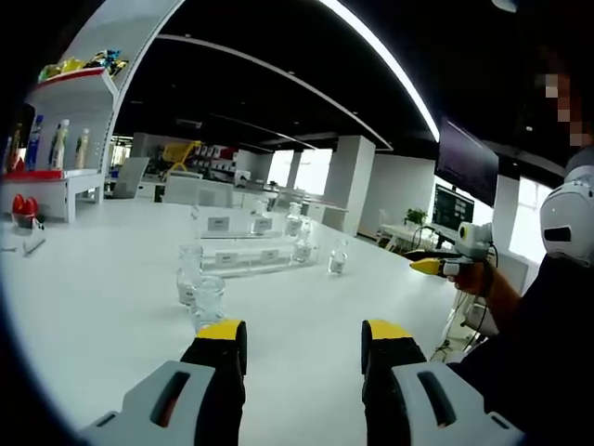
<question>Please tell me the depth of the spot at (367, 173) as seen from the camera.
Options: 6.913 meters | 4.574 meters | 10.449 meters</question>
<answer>4.574 meters</answer>
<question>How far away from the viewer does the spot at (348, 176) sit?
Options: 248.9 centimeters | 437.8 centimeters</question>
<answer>437.8 centimeters</answer>
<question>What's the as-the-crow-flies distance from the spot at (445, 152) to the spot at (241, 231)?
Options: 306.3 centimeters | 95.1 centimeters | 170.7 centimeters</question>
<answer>95.1 centimeters</answer>
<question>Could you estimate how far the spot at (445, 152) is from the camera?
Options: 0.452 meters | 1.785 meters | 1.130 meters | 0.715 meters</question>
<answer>0.715 meters</answer>
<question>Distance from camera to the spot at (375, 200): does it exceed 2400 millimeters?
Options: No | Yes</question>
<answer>Yes</answer>
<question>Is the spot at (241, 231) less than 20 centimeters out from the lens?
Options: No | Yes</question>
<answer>No</answer>
